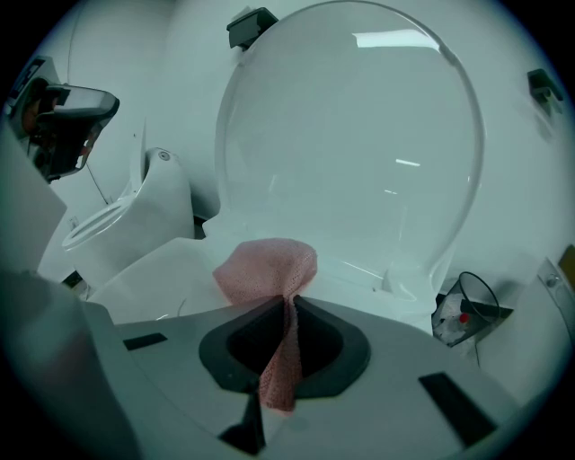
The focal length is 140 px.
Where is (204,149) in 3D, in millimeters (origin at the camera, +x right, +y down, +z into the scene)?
(-459, -441, 610)

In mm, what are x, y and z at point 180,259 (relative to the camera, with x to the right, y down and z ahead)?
(-134, 36, 141)

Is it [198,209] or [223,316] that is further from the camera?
[198,209]

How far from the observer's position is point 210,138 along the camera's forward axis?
564mm

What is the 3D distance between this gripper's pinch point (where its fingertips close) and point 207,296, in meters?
0.091

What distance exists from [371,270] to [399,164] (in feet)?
0.417

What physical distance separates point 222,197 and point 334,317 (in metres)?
0.229

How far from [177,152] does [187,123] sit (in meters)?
0.224

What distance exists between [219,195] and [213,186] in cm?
63.1

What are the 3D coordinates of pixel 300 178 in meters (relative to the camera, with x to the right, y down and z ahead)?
(0.016, -0.068, 0.171)

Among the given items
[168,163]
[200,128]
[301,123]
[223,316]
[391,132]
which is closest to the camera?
[223,316]

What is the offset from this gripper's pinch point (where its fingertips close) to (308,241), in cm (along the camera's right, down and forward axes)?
(3.5, -3.7, 8.3)

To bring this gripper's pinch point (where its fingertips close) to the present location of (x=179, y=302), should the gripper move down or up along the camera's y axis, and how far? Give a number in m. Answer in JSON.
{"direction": "down", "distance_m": 0.028}

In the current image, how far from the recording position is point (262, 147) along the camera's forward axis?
0.175 m

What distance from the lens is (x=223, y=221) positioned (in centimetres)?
21.1

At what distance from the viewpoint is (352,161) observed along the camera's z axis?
135 mm

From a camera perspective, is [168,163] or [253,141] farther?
[168,163]

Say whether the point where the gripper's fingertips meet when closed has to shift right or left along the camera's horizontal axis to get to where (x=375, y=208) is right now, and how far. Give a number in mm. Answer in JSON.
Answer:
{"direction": "right", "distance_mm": 108}

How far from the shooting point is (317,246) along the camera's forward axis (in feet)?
0.606

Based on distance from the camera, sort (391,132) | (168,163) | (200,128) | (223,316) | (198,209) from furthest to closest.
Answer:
(198,209) → (200,128) → (168,163) → (391,132) → (223,316)

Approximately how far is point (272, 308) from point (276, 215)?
0.141m

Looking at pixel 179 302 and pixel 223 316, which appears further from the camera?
pixel 179 302

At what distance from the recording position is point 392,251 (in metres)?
0.139

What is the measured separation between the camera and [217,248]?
0.161 m

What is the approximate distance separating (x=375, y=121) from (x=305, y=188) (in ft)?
0.375

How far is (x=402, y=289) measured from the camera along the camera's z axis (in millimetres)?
113

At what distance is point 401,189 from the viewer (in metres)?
0.118
